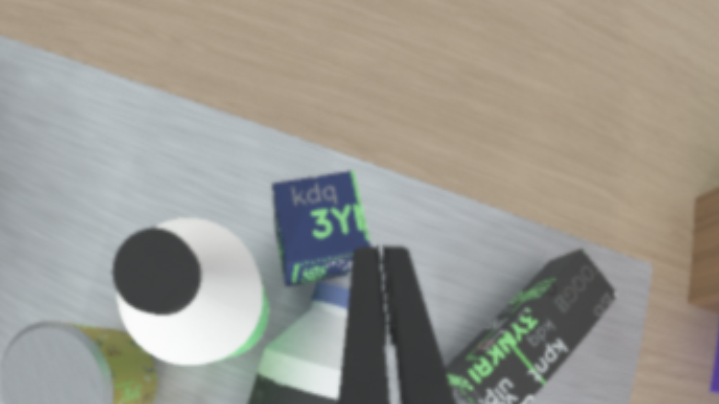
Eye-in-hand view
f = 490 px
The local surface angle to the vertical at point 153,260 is 90°.
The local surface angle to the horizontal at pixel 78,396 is 0°.
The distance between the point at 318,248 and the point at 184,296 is 5 inches.
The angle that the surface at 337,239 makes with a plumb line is 90°.
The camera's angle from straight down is 18°.
